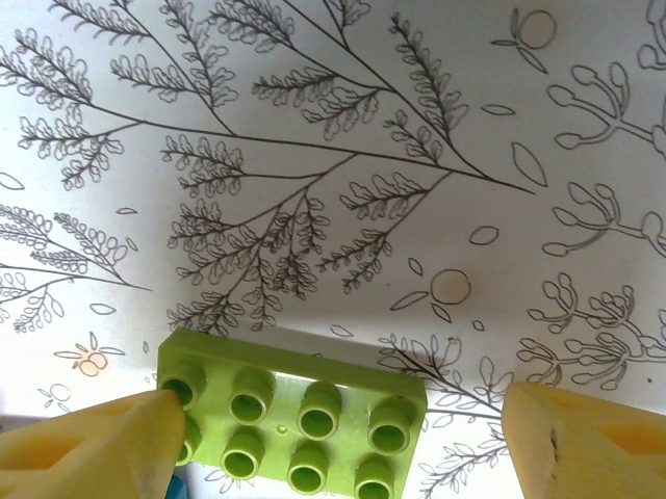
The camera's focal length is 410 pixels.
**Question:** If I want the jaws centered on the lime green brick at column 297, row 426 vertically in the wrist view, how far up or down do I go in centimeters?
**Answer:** 1.0cm down

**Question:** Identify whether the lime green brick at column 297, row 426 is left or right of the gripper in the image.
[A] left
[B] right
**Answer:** [A]

